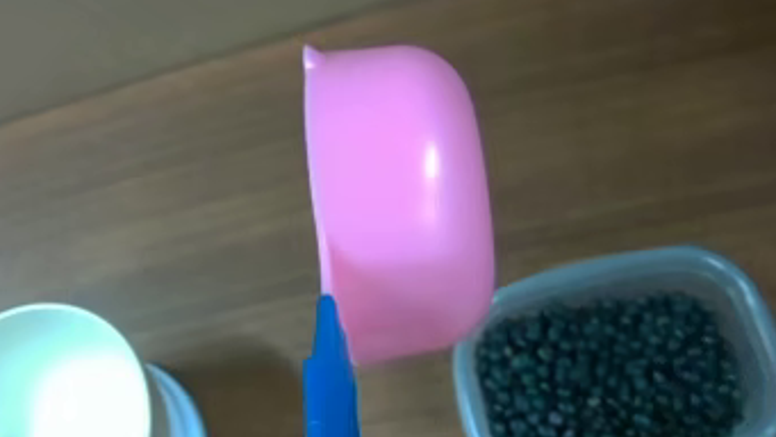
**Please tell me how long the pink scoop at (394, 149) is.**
My estimate is 62 mm.

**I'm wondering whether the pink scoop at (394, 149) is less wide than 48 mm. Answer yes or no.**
yes

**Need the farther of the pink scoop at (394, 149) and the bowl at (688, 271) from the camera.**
The bowl, by depth.

